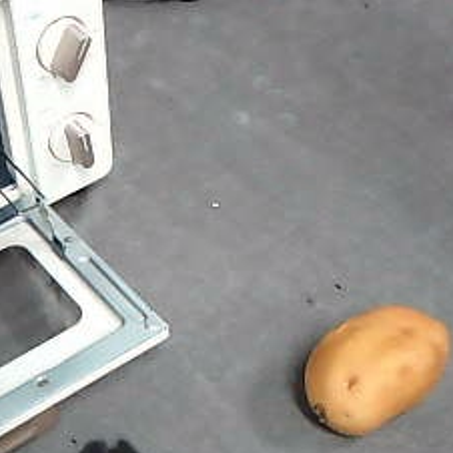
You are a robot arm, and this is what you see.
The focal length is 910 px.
grip width for the potato @ (379, 361) (millimetres) ... 59
the potato @ (379, 361) length estimate (millimetres) ... 90
the potato @ (379, 361) z distance from camera (millimetres) ... 519
